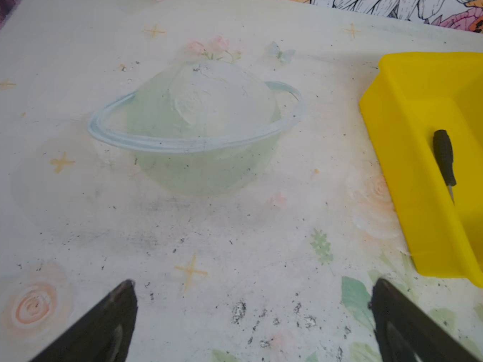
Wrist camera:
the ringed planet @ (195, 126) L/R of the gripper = Left.
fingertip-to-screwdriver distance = 33.0 centimeters.
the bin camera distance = 27.0 centimeters.
